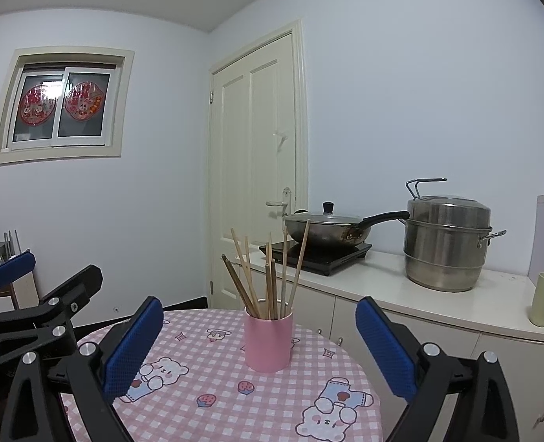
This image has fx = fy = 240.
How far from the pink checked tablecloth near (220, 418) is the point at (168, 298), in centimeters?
170.9 cm

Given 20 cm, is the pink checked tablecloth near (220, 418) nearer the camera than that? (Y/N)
N

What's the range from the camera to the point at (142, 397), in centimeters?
25.3 cm

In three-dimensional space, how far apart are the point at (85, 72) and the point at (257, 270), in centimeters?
186.1 cm

